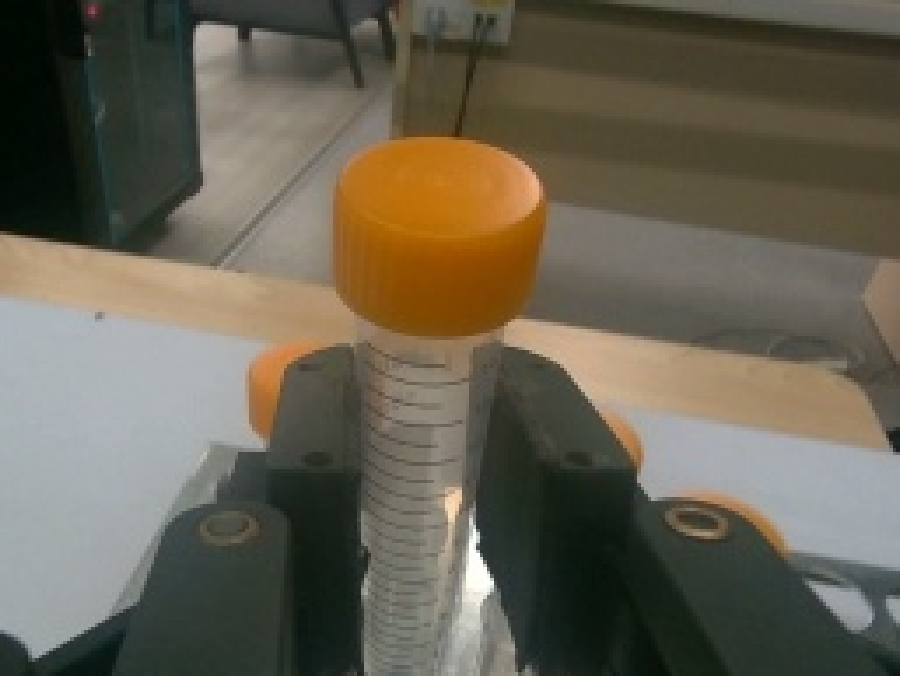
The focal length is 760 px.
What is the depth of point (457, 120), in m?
1.371
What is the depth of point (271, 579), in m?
0.067
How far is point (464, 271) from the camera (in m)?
0.065
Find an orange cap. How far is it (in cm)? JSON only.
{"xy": [453, 292], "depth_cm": 6.6}
